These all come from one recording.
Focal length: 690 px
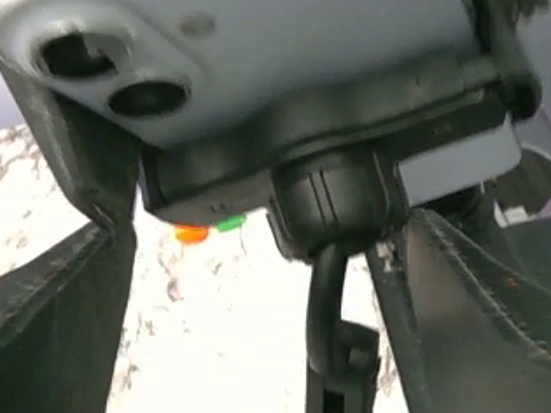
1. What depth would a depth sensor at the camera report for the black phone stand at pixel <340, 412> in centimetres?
16.6 cm
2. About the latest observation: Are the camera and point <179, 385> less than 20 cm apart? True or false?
False
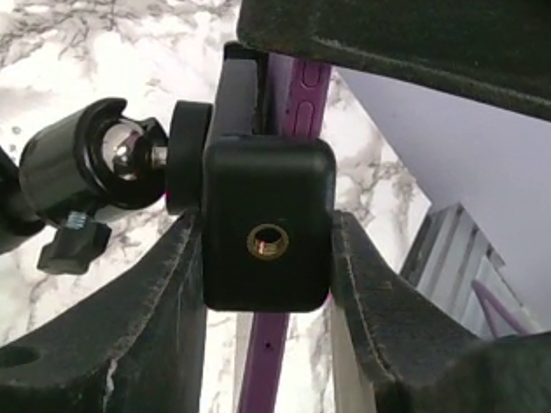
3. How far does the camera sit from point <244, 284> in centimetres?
13.0 cm
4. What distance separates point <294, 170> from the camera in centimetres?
12.0 cm
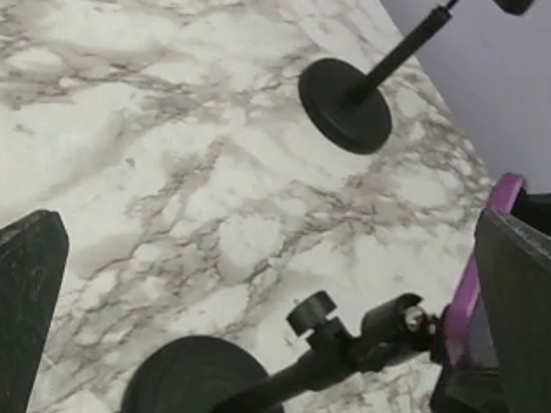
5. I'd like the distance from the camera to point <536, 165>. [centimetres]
79.7 cm
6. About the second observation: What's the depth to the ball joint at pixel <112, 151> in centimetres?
16.2 cm
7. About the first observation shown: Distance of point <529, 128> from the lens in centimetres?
60.3 cm
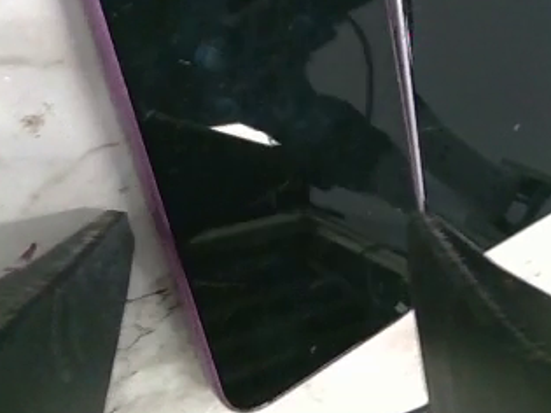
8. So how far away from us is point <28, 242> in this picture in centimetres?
14.7 cm
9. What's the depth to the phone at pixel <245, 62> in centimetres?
15.0 cm
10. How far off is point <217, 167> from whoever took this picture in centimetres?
15.4 cm
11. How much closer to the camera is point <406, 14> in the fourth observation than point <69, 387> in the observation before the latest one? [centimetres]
24.8 cm
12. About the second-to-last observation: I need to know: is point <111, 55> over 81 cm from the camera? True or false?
False
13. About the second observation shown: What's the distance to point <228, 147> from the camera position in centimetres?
12.0 cm
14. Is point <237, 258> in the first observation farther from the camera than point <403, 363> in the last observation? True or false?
True
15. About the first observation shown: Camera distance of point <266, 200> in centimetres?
14.6 cm
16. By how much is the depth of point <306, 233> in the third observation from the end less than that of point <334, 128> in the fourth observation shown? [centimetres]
4.3 cm
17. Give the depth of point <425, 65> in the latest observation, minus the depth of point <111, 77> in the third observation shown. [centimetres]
-37.2 cm
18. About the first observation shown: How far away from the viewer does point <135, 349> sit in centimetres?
53.8 cm
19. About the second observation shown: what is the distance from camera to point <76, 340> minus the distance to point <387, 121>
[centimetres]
-64.6 cm
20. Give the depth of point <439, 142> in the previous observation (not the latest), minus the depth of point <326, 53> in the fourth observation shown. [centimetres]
62.0 cm
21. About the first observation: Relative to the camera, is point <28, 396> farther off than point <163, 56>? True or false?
False
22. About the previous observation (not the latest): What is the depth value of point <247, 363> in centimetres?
47.9 cm
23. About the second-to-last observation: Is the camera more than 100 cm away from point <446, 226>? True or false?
False
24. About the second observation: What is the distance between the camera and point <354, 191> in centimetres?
62.3 cm
